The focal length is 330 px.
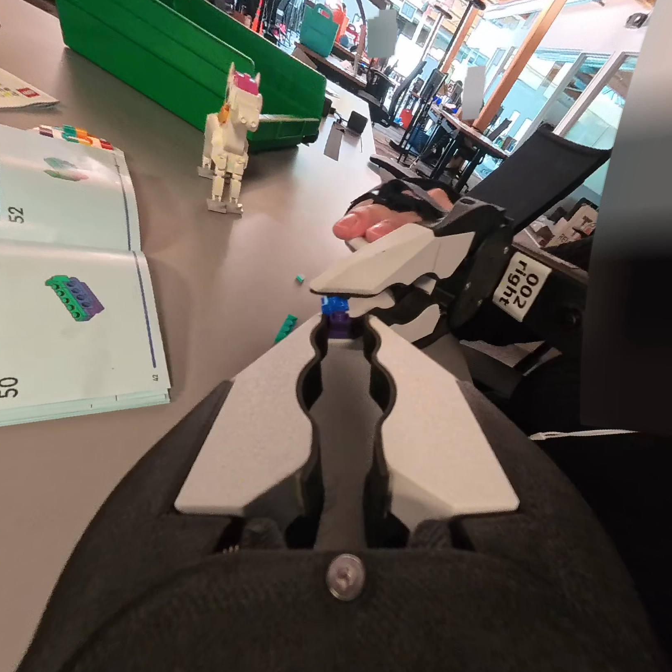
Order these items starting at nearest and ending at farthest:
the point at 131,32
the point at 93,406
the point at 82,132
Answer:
the point at 93,406 → the point at 82,132 → the point at 131,32

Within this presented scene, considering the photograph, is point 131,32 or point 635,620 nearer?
point 635,620

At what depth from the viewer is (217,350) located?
0.215m

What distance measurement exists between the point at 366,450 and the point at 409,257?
0.402ft

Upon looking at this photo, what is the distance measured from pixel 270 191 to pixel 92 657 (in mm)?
436

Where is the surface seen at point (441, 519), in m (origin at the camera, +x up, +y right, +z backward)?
(-0.035, 0.020, -0.061)

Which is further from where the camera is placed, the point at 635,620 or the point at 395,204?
the point at 395,204

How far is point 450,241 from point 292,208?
28.6cm

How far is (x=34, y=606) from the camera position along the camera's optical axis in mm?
110

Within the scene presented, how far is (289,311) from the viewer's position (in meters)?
0.273

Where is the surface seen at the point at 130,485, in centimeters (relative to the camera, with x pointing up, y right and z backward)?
(-3.0, -4.1, -6.8)

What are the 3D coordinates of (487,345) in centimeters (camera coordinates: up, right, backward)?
(-5.1, 75.0, -160.2)

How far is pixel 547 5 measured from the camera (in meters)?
4.329

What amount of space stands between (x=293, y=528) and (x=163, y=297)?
0.168 metres

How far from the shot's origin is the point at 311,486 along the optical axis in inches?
2.76

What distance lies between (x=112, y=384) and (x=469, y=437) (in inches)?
6.68

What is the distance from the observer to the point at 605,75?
14.770 ft

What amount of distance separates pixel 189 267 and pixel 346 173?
436mm

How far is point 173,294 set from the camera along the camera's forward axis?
0.769 feet

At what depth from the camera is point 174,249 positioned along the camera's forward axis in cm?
26.8

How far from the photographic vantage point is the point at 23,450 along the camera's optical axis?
0.140m

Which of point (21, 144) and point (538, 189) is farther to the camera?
point (538, 189)

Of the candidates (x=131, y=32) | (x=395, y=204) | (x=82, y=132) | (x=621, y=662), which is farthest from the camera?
(x=131, y=32)
